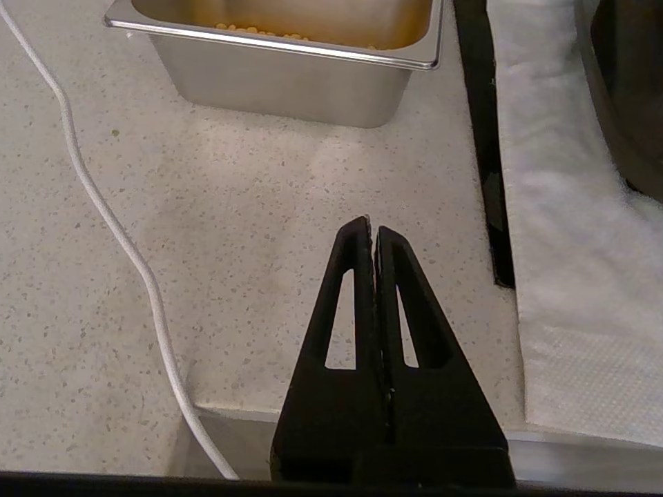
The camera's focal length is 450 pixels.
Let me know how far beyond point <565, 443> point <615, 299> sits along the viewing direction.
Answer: about 4.4 centimeters
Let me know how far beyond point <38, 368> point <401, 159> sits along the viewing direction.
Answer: about 12.4 centimeters
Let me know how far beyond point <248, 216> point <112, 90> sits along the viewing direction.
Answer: about 6.4 centimeters
